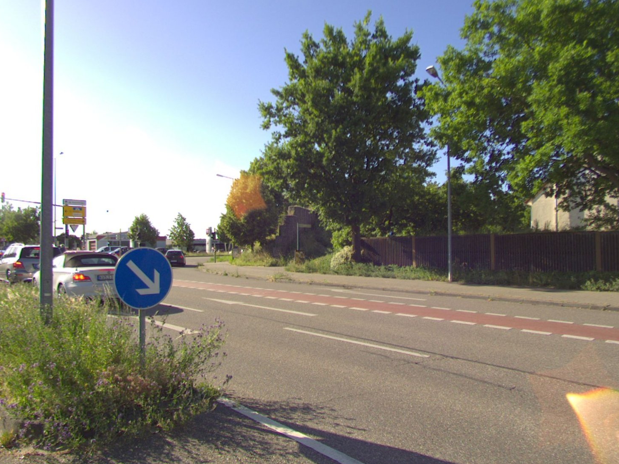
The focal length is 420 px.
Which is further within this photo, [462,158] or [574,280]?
[462,158]

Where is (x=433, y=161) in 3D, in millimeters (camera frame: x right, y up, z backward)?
(7048, 3906, -24336)

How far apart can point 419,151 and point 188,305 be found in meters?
17.5

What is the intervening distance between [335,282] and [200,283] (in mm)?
6421

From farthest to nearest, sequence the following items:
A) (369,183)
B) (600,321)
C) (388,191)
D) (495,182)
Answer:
(388,191)
(369,183)
(495,182)
(600,321)

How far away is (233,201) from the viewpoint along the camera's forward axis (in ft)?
119

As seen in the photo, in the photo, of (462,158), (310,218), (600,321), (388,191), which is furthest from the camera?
(310,218)

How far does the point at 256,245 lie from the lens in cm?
4182

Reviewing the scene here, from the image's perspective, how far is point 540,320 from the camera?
9268mm

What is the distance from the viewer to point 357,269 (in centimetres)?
2205

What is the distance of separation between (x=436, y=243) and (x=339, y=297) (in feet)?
31.4

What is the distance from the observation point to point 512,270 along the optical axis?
1844 centimetres

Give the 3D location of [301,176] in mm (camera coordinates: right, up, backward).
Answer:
(-458, 2816, -22083)

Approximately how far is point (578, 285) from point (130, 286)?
14802mm

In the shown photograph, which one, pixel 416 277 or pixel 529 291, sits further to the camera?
pixel 416 277

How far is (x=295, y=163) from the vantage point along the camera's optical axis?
1972cm

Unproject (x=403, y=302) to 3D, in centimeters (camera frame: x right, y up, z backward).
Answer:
(278, -205, -1269)

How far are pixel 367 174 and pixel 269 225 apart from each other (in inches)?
720

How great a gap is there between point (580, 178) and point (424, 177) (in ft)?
30.3

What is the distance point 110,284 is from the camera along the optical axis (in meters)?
10.5

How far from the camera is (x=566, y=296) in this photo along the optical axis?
42.3ft

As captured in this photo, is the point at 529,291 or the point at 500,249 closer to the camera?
the point at 529,291

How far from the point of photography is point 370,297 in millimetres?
13768
